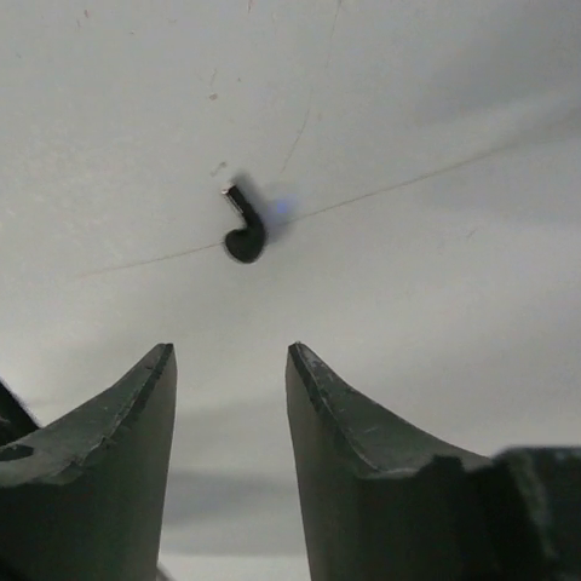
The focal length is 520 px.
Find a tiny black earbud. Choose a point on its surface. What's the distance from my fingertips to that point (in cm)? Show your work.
Where the fingertips would meet: pixel (231, 352), depth: about 14.9 cm
Tiny black earbud: pixel (248, 239), depth: about 20.5 cm
Ahead = object depth - fingertip depth = 20.5 - 14.9 = 5.6 cm
Right of the fingertips: about 0.7 cm
Down from the fingertips: about -3.8 cm
Distance = sqrt(ahead^2 + right^2 + down^2) = sqrt(5.6^2 + 0.7^2 + (-3.8)^2) = 6.8 cm
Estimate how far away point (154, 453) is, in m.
0.10
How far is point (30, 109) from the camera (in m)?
0.20
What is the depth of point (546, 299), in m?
0.20
